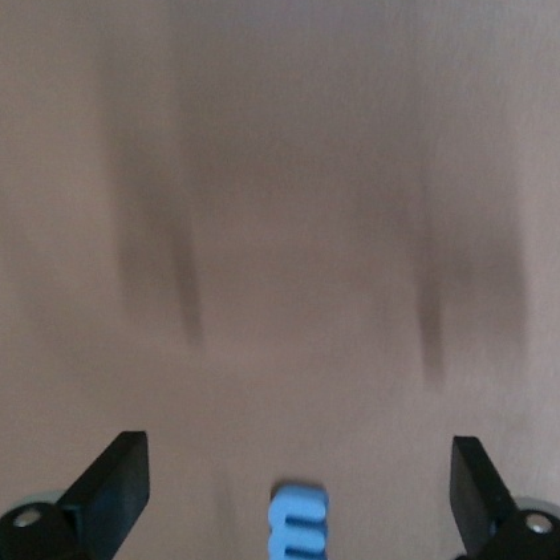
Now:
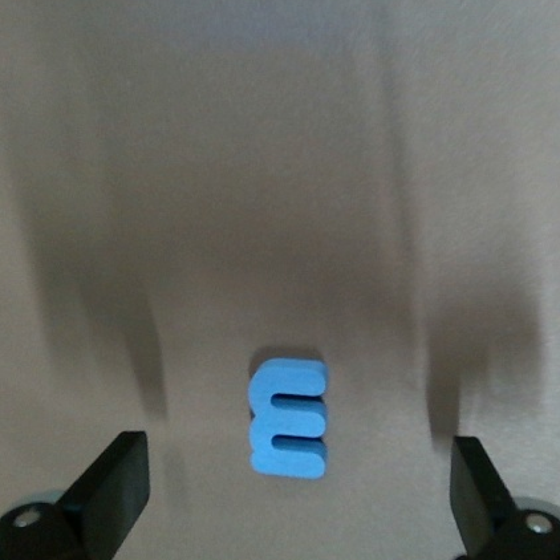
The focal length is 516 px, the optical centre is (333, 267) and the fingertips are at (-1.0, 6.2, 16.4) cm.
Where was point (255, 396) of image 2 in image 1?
[273, 518]
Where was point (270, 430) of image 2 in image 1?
[283, 544]
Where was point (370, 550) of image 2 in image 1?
out of view
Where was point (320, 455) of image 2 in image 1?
out of view
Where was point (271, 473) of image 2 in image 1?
out of view
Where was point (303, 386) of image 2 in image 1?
[308, 514]
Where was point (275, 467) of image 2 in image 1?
out of view
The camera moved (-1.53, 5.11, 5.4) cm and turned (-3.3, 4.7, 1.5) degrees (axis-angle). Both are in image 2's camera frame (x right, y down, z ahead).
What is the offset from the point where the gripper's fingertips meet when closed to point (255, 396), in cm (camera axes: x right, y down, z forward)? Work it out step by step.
Match in image 1: (273, 518)
Lens distortion: small
Corrected for the turn = (273, 518) rotated by (3.3, -4.7, -1.5) degrees = (238, 487)
Disparity in y = 487 - 396 = 91 px
Pixels from centre = 487 - 267 = 220 px
Depth = (focal length × move down - pixels from centre × move ahead) / disparity = (516 × 5.11 - 220 × 5.4) / 91 = (2636.76 - 1188) / 91 = 1448.76 / 91 = 15.9 cm
Right of the camera = (x - centre x) × depth / focal length = (255 - 333) × 15.9 / 516 = -2.4 cm
Down from the camera = (y - centre y) × depth / focal length = (396 - 267) × 15.9 / 516 = 4.0 cm
Offset = (right, down, depth) - fingertips = (-2.4, 4.0, 15.9) - (-1.0, 6.2, 16.4) = (-1.4, -2.2, -0.5) cm
Between the fingers? no
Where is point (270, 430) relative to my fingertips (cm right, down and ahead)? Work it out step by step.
Match in image 1: (283, 544)
Lens distortion: small
Corrected for the turn = (283, 544) rotated by (3.3, -4.7, -1.5) degrees = (249, 511)
Disparity in y = 511 - 430 = 81 px
Pixels from centre = 511 - 267 = 244 px
Depth = (focal length × move down - pixels from centre × move ahead) / disparity = (516 × 5.11 - 244 × 5.4) / 81 = (2636.76 - 1317.6) / 81 = 1319.16 / 81 = 16.3 cm
Right of the camera = (x - centre x) × depth / focal length = (270 - 333) × 16.3 / 516 = -2.0 cm
Down from the camera = (y - centre y) × depth / focal length = (430 - 267) × 16.3 / 516 = 5.1 cm
Offset = (right, down, depth) - fingertips = (-2.0, 5.1, 16.3) - (-1.0, 6.2, 16.4) = (-1.0, -1.1, -0.1) cm
Between the fingers? maybe
